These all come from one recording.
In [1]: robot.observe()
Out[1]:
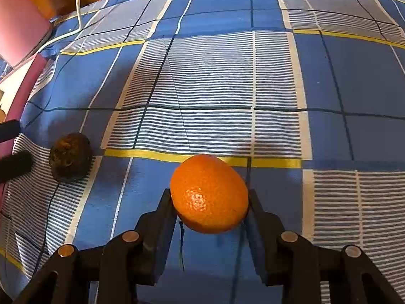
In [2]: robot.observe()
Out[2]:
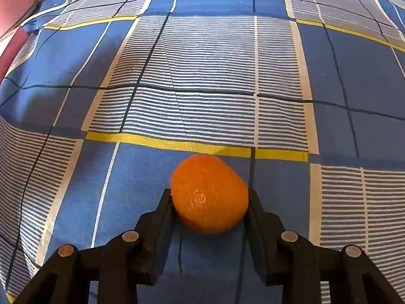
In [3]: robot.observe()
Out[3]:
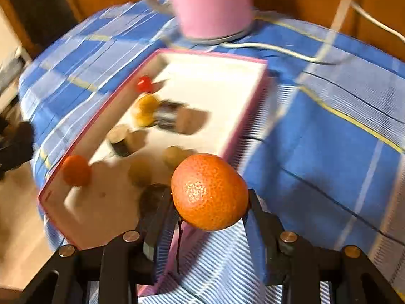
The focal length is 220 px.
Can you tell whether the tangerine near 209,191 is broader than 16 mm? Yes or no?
Yes.

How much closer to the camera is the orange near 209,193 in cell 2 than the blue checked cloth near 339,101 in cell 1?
66 mm.

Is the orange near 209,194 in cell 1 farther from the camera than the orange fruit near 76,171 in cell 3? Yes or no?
No.

